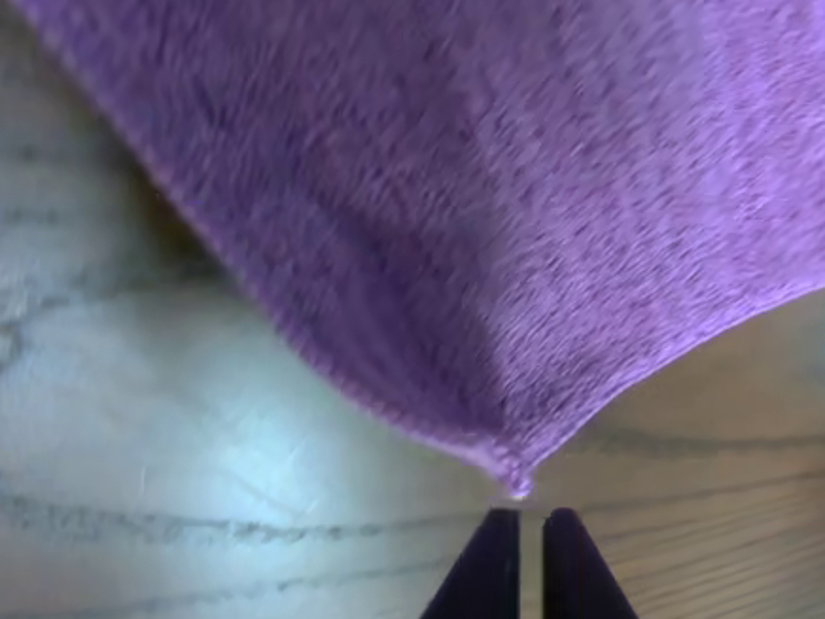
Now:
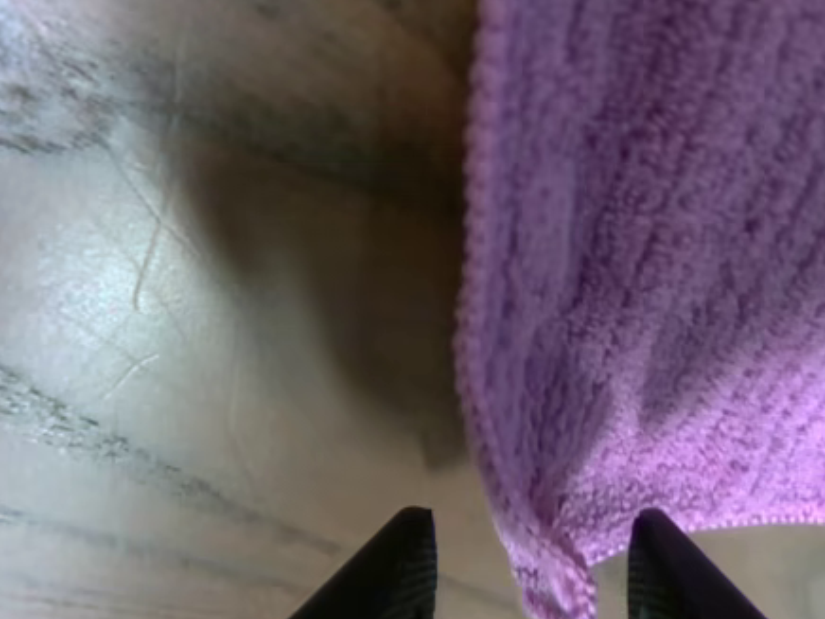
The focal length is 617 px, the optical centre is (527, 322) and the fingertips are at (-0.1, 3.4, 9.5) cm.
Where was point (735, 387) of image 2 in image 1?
[576, 248]
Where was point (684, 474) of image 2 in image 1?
[601, 335]
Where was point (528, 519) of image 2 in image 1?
[480, 437]
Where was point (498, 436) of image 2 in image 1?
[399, 390]
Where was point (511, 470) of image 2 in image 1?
[433, 406]
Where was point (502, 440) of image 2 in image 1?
[403, 389]
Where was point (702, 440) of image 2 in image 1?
[591, 300]
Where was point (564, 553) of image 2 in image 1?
[515, 456]
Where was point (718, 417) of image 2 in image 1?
[586, 277]
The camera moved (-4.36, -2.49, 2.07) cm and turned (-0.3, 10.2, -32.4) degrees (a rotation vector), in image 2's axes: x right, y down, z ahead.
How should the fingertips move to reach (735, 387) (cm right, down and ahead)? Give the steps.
Match in image 1: (576, 248)
Lens distortion: small
Without the rotation = (576, 248) rotated by (0.3, -10.2, 32.4) degrees = (505, 253)
Disparity in x = 505 - 735 = -230 px
Pixels from centre = 505 - 527 = -22 px
Depth = (focal length × move right - pixels from centre × move ahead) / disparity = (617 × (-4.36) - (-22) × 2.07) / (-230) = (-2690.12 - (-45.54)) / (-230) = -2644.58 / (-230) = 11.5 cm
Right of the camera = (x - centre x) × depth / focal length = (735 - 527) × 11.5 / 617 = 3.9 cm
Down from the camera = (y - centre y) × depth / focal length = (387 - 322) × 11.5 / 617 = 1.2 cm
From the fingertips = (right, down, depth) - fingertips = (3.9, 1.2, 11.5) - (-0.1, 3.4, 9.5) = (4.0, -2.2, 2.0) cm
Would the fingertips close on that exact spot? no
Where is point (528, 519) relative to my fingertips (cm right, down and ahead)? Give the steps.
Match in image 1: (480, 437)
Lens distortion: small
Without the rotation = (480, 437) rotated by (0.3, -10.2, 32.4) degrees = (316, 362)
Disparity in x = 316 - 528 = -212 px
Pixels from centre = 316 - 527 = -211 px
Depth = (focal length × move right - pixels from centre × move ahead) / disparity = (617 × (-4.36) - (-211) × 2.07) / (-212) = (-2690.12 - (-436.77)) / (-212) = -2253.35 / (-212) = 10.6 cm
Right of the camera = (x - centre x) × depth / focal length = (528 - 527) × 10.6 / 617 = 0.0 cm
Down from the camera = (y - centre y) × depth / focal length = (519 - 322) × 10.6 / 617 = 3.4 cm
From the fingertips = (right, down, depth) - fingertips = (0.0, 3.4, 10.6) - (-0.1, 3.4, 9.5) = (0.1, 0.0, 1.1) cm
Would the fingertips close on that exact spot? maybe
